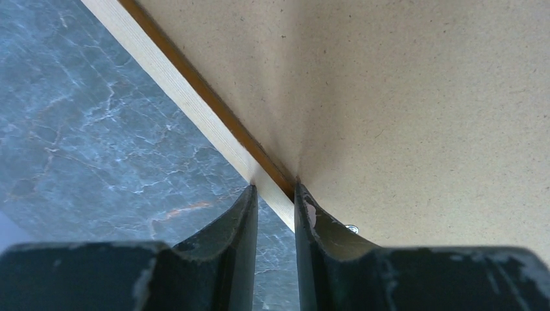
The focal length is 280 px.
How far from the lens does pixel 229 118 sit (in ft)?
0.469

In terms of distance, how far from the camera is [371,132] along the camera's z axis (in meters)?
0.130

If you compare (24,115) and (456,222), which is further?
(24,115)

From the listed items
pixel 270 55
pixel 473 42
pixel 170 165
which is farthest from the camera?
pixel 170 165

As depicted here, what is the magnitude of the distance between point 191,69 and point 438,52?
0.106m

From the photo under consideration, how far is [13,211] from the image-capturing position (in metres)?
0.306

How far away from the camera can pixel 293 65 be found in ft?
0.393

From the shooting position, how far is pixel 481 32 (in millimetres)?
96

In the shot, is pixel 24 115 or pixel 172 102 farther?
pixel 24 115

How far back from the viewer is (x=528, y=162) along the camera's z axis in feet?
0.394

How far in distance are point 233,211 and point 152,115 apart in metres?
0.093

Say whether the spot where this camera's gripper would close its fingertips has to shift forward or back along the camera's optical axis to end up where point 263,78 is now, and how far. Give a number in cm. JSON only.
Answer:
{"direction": "back", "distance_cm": 2.3}

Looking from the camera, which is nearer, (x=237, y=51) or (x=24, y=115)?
(x=237, y=51)

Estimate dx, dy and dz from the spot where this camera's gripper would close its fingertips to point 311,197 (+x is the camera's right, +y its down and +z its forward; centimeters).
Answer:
(1.6, -0.1, -2.7)

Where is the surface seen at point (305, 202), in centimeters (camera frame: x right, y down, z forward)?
(1.1, 1.9, 11.4)

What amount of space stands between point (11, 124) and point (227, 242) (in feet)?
0.759

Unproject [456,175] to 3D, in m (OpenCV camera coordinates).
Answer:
(0.084, 0.009, 0.133)

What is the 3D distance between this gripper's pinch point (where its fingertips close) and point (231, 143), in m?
0.035

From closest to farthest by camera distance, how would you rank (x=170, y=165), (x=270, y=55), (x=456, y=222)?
(x=270, y=55)
(x=456, y=222)
(x=170, y=165)

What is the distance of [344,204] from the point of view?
0.527 ft

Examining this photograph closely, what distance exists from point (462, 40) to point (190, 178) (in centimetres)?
16.4

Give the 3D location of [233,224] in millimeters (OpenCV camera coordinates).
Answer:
(-15, 22, 92)

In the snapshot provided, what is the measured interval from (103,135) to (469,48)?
20.7 centimetres

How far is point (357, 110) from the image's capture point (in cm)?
12.5

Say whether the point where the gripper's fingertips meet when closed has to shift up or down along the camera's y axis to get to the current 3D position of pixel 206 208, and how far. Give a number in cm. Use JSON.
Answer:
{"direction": "down", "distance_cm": 1.9}

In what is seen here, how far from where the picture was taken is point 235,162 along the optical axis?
15.9 cm

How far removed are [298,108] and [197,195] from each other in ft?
0.353
